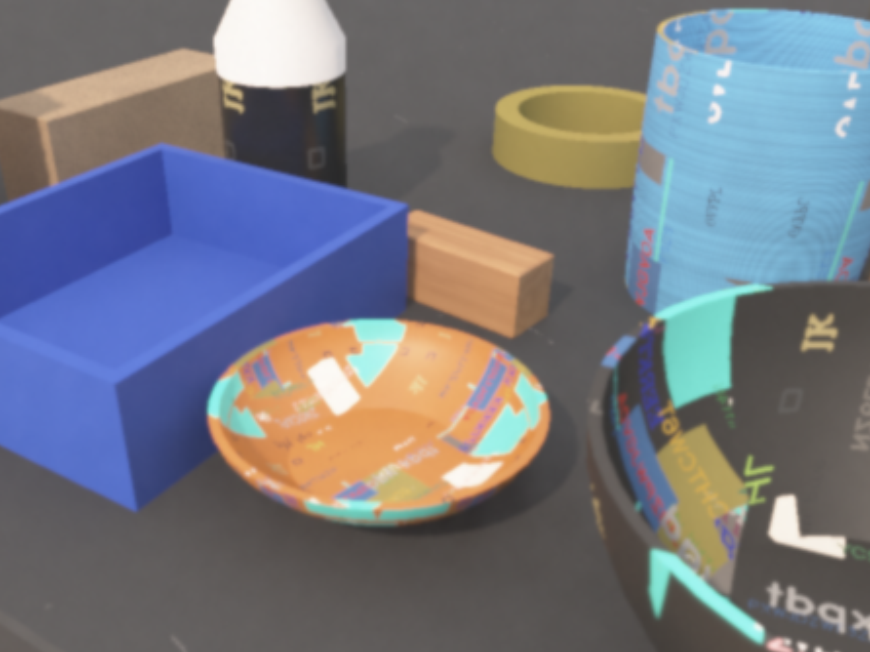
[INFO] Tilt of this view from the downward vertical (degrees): 61
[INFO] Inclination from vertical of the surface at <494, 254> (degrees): 89
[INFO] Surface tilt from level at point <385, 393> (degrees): 35
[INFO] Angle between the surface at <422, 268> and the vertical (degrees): 0
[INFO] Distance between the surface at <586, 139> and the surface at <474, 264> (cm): 16.0
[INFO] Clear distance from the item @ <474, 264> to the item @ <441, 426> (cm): 4.8
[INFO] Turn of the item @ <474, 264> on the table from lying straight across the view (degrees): 38
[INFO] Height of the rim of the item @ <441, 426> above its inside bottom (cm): 2.0
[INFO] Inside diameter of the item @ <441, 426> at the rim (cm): 9.1
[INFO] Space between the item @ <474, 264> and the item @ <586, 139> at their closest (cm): 12.4
